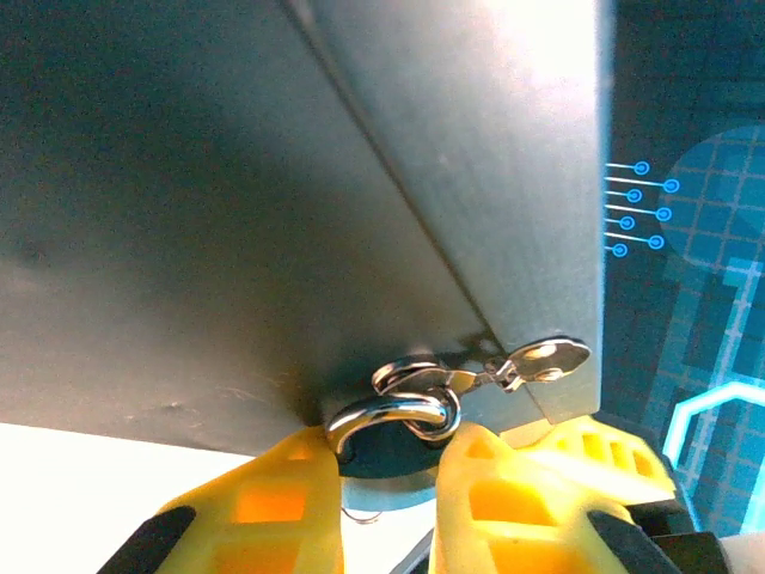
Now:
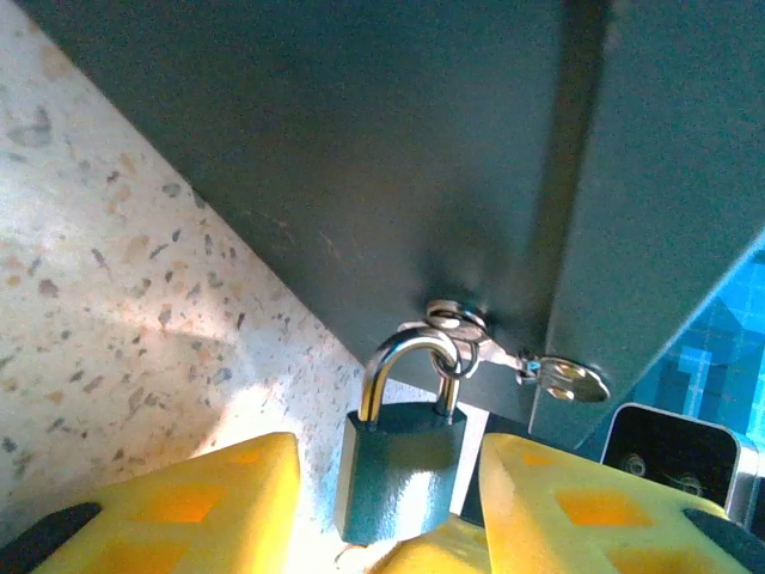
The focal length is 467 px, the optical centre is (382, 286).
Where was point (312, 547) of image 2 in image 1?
hidden
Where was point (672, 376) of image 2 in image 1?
[717, 290]
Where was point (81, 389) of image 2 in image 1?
out of view
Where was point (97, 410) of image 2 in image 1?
out of view
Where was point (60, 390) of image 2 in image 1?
out of view
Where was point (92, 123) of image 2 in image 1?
out of view
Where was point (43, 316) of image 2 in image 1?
out of view
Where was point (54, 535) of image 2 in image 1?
on the gripper
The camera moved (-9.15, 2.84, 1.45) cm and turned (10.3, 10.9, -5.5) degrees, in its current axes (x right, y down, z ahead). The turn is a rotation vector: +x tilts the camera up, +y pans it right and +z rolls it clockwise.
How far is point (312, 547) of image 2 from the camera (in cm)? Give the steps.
Same point in image 1: hidden, so can't triangulate
Estimated depth ~ 16.5 cm
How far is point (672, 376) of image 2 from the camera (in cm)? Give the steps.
Same point in image 1: (717, 290)
Lens distortion: small
Corrected for the turn = (717, 290) rotated by (-10.3, -10.9, 5.5) degrees = (597, 396)
Disparity in x = 597 - 672 = -75 px
Pixels from centre = 597 - 382 = 215 px
Depth = (focal length * move right - pixels from centre * move ahead) / disparity = (467 * (-9.15) - 215 * 1.45) / (-75) = (-4273.05 - 311.75) / (-75) = -4584.8 / (-75) = 61.1 cm
